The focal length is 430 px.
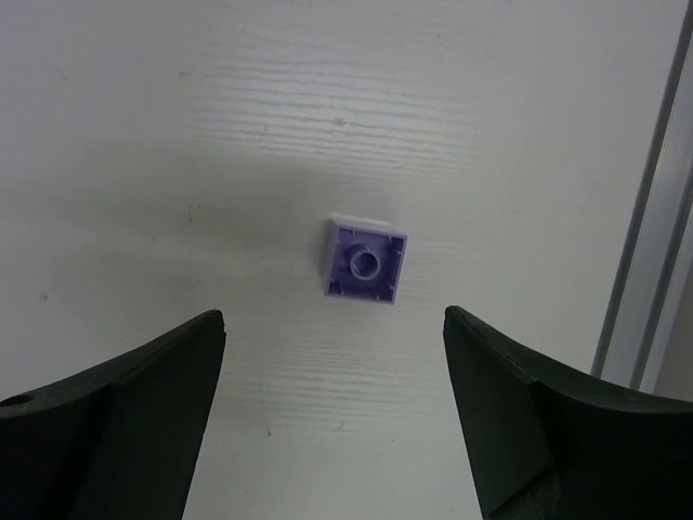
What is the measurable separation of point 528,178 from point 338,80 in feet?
0.342

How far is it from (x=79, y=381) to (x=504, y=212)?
7.50 inches

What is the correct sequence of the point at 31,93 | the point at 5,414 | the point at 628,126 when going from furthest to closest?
the point at 628,126, the point at 31,93, the point at 5,414

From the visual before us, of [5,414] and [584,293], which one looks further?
[584,293]

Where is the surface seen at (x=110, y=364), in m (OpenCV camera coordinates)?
(-0.054, 0.023, 0.096)

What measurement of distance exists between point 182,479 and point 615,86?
0.807ft

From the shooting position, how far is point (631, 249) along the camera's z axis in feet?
0.768

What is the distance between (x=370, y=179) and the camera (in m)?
0.201

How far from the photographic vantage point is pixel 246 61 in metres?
0.183

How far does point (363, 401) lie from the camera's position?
0.226 m

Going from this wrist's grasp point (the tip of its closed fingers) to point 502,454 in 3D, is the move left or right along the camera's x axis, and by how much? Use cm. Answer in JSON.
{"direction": "right", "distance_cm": 3.9}

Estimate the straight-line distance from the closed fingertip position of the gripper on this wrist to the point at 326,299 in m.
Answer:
0.062

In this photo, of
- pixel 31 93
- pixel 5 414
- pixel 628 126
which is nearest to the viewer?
pixel 5 414

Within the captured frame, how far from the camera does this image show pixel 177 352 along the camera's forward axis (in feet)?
0.355

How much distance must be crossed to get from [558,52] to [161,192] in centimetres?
19.5

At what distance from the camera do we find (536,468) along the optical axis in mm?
75

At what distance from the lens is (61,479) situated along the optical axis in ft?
0.216

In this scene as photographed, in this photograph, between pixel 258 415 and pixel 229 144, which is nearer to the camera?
pixel 229 144

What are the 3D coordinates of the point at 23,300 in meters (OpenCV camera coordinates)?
(-0.147, 0.017, 0.192)

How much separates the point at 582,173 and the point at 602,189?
15mm

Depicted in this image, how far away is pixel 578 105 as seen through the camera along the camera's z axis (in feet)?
0.680

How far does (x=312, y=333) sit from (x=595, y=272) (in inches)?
6.08

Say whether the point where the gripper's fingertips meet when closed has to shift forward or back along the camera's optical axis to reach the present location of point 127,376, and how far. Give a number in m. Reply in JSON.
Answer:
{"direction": "back", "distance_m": 0.061}

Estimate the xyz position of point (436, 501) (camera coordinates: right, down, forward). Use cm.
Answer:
(5.1, 13.8, 24.7)

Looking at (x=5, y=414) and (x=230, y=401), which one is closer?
(x=5, y=414)

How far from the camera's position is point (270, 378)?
0.708 ft

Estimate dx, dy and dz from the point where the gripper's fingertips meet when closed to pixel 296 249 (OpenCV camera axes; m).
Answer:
(-0.020, -0.026, 0.054)
